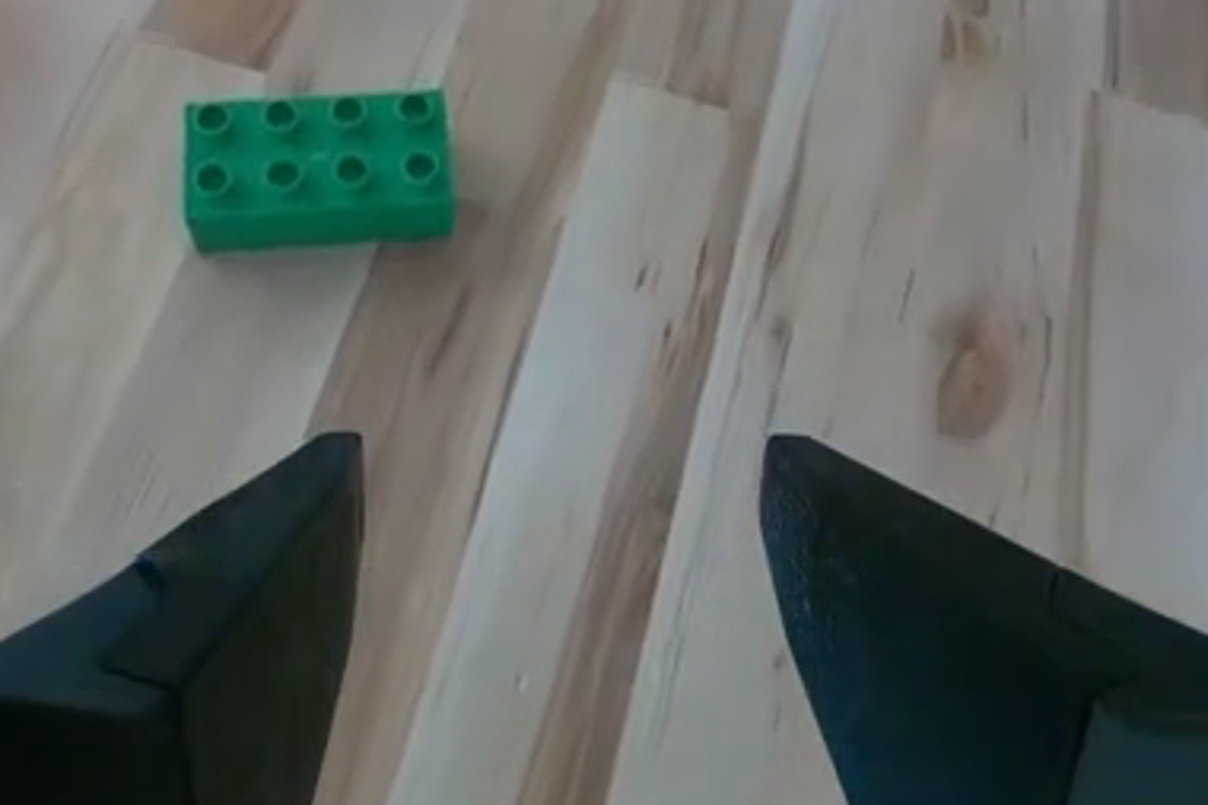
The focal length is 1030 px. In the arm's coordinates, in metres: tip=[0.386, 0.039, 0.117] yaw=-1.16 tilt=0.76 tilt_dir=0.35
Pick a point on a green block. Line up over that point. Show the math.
Green block: at (316, 167)
Spot straight below the gripper: (499, 631)
Error right in the image ≈ -0.046 m
Error up in the image ≈ 0.104 m
Image right, in the arm's axes = (cos(yaw), sin(yaw)) = (cos(-1.16), sin(-1.16)) = (0.399, -0.917)
Image up, in the arm's axes = (-sin(yaw), cos(yaw)) = (0.917, 0.399)
Move = error right × image right + error up × image up = -0.046 × (0.399, -0.917) + 0.104 × (0.917, 0.399) = (0.077, 0.084) m
Target = tip + move = (0.386, 0.039) + (0.077, 0.084) = (0.463, 0.123) m
Distance to move = √(0.077² + 0.084²) = 0.114 m
Lined up already (within 0.02 m)? 0.114 ≥ 0.02, so no
